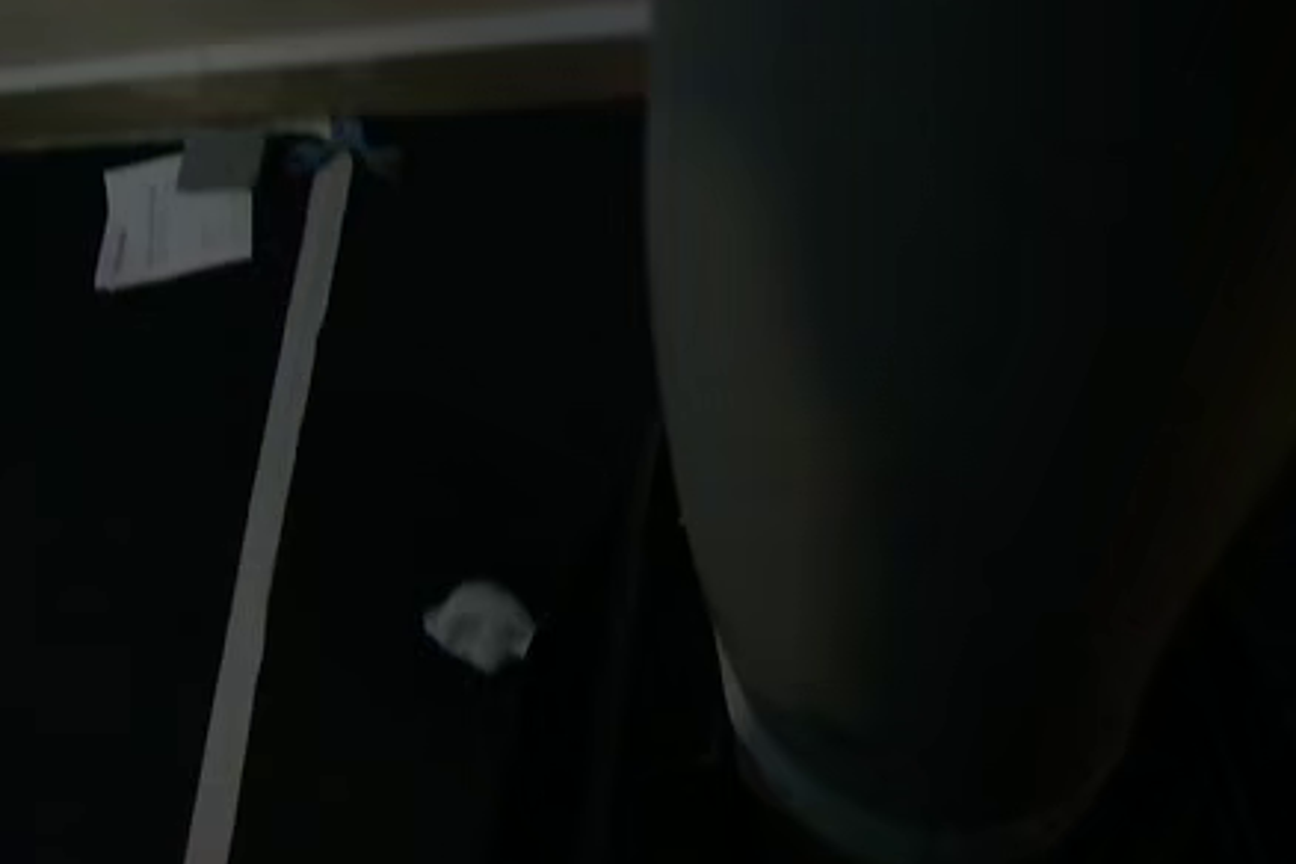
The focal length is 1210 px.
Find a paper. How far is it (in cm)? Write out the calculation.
Location: (164, 235)
Edge pixels: (173, 155), (173, 276)
Apparent span = 276 - 155 = 121 px
Real span: about 9.4 cm
Distance = focal length * real span / apparent span = 1210 * 9.4 / 121 = 94.0 cm
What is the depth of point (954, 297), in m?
0.048
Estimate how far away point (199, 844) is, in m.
0.748
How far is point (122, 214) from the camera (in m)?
0.903
